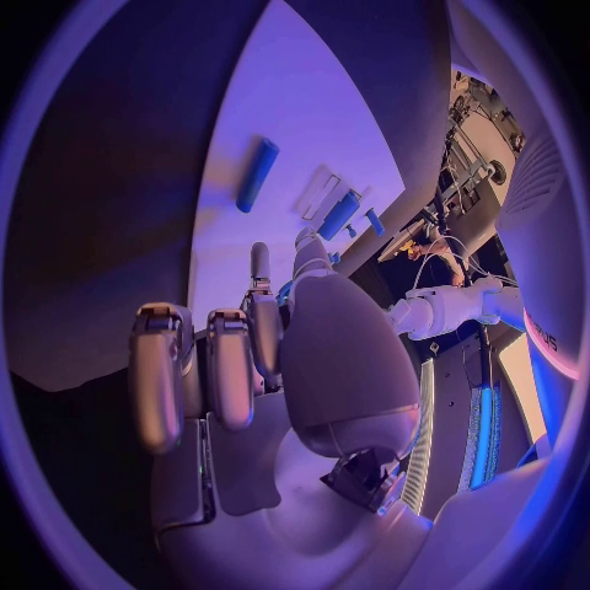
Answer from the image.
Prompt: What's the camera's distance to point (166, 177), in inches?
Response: The camera is 3.2 inches from point (166, 177).

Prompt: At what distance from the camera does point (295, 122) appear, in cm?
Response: 9.6 centimetres or so.

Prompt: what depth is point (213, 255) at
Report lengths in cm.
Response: The depth is 16.7 centimetres.

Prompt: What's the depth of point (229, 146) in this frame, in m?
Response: 0.089 metres.

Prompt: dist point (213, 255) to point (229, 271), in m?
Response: It's about 0.042 metres.

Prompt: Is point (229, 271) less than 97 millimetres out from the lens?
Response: No

